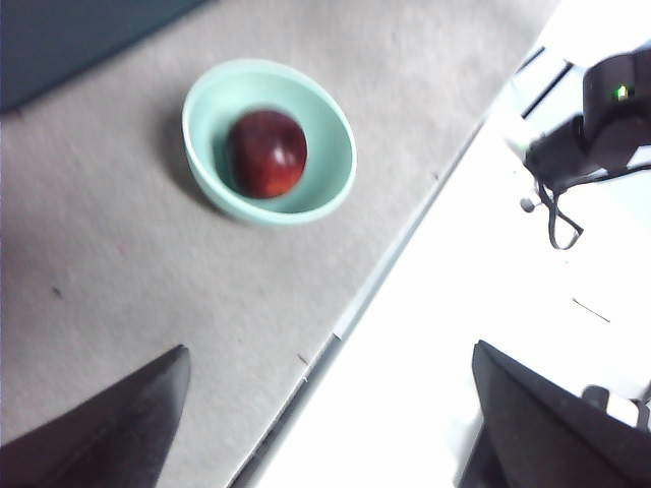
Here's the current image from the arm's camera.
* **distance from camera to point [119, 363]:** 27.4 centimetres
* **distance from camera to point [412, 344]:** 36.4 centimetres
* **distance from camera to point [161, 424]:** 10.4 centimetres
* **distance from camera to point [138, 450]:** 9.6 centimetres
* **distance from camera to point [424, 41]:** 49.6 centimetres
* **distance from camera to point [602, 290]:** 48.0 centimetres
